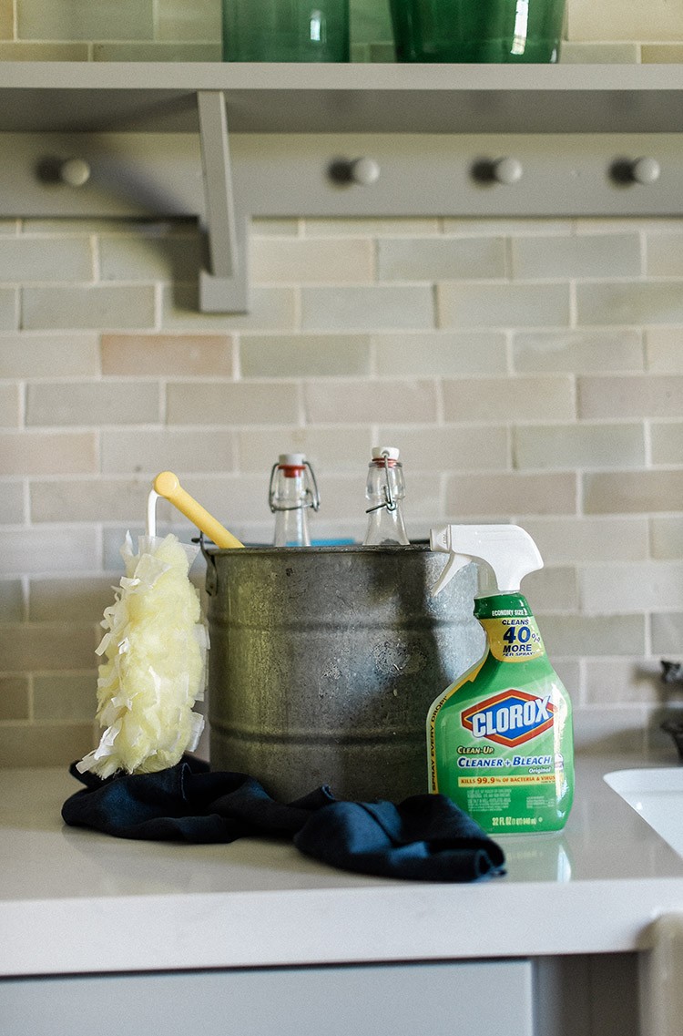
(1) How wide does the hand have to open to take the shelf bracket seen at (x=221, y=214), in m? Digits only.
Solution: 0.04
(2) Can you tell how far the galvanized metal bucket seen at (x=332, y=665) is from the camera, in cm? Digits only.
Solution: 134
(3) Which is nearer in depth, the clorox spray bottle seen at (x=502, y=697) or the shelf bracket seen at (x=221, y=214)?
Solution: clorox spray bottle
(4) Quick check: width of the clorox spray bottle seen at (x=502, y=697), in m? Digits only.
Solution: 0.12
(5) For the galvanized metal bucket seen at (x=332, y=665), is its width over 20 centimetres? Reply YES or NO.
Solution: YES
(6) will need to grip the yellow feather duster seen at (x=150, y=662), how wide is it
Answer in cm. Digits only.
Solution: 10
